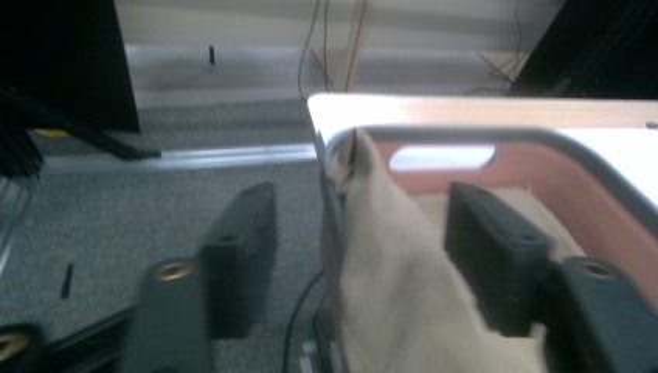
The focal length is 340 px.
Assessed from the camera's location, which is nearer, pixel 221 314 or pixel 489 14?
pixel 221 314

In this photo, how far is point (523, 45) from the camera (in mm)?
1674

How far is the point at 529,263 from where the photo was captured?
0.228 feet

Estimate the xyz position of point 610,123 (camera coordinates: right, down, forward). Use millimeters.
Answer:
(425, -95, 504)

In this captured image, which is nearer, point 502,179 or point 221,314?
point 221,314

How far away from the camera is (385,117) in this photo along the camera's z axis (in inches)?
16.30

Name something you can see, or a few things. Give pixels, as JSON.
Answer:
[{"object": "shorts", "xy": [388, 280]}]

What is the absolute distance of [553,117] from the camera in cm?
48.8

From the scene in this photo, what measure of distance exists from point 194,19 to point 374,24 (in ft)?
2.323

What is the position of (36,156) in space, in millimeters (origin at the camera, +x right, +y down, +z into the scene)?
(-885, -92, 1009)

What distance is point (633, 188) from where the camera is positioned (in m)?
0.207

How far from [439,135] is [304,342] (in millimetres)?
765

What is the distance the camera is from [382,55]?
1932 mm

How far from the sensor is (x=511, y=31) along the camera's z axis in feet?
5.231

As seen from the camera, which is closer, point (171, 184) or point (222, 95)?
point (171, 184)

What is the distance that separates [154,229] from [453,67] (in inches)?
71.59

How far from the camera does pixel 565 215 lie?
0.243 metres
